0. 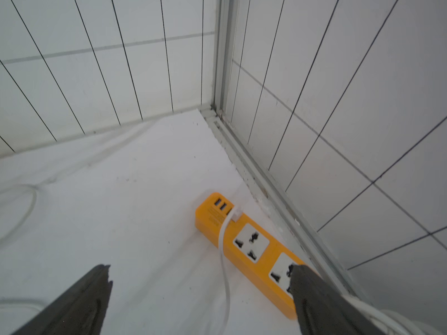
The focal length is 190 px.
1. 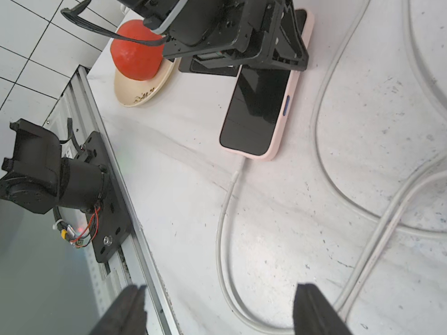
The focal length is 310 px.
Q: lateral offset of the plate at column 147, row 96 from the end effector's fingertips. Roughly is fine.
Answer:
112 mm to the left
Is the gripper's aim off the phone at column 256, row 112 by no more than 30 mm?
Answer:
No
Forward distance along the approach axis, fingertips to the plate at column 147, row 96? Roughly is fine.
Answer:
358 mm
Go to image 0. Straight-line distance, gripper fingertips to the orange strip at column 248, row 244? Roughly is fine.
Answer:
143 mm
